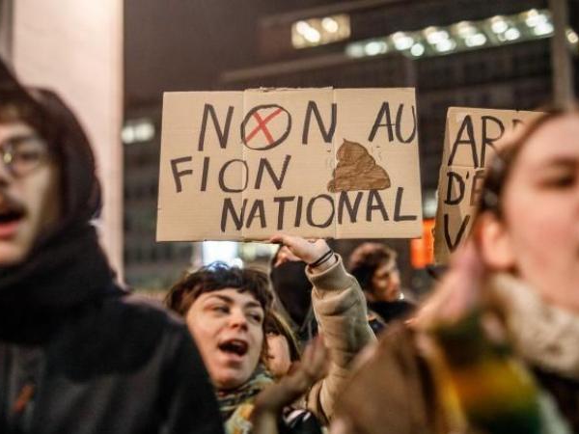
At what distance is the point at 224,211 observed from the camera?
11.4 feet

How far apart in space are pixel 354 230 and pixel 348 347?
67 cm

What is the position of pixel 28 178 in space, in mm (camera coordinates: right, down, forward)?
(-589, -86, 1835)

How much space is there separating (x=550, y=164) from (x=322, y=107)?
2.17m

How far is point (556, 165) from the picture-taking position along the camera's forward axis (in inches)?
59.0

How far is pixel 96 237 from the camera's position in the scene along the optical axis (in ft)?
6.27

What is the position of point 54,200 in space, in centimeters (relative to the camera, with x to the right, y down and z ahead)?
(-54, -4, 188)

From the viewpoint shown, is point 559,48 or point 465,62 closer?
point 559,48

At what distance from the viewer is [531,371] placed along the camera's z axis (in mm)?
1428

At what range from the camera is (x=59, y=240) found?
70.7 inches

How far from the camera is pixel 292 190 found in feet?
11.5

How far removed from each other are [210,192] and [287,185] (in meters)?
0.33

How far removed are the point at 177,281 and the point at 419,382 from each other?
5.65 ft

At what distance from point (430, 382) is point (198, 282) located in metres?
1.60

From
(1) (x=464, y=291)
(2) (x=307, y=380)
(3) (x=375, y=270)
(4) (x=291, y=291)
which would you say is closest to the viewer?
(1) (x=464, y=291)

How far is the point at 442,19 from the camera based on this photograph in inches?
2456

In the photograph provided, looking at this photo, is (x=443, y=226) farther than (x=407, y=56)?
No

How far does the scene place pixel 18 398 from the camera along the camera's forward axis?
175cm

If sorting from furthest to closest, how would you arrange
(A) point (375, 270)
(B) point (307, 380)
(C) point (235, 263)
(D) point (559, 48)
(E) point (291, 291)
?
(D) point (559, 48) > (A) point (375, 270) > (E) point (291, 291) > (C) point (235, 263) > (B) point (307, 380)

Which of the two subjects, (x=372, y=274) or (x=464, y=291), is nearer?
(x=464, y=291)

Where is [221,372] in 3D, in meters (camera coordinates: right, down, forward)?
(-0.23, 0.52, 2.75)

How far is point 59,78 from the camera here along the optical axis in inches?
301

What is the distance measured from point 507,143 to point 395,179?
1902 mm
